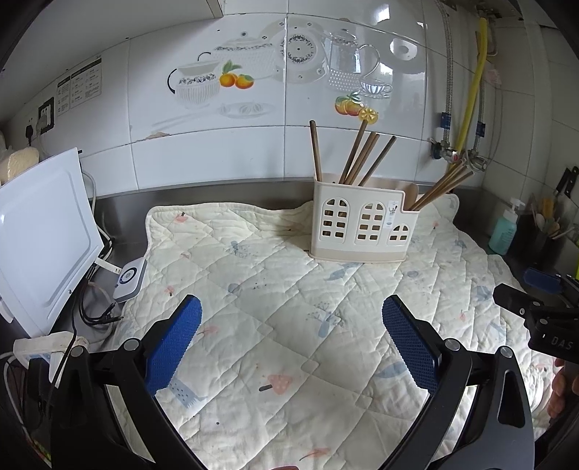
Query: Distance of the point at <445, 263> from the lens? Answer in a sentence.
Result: The camera is 38.3 centimetres from the point at <445, 263>.
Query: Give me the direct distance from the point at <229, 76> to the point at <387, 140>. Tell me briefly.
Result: Roughly 35.8 centimetres.
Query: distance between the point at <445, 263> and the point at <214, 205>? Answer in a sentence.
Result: I'd say 48.9 centimetres.
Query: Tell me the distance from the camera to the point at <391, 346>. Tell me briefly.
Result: Approximately 24.0 centimetres.
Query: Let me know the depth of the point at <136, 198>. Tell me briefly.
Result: Maybe 40.7 centimetres.
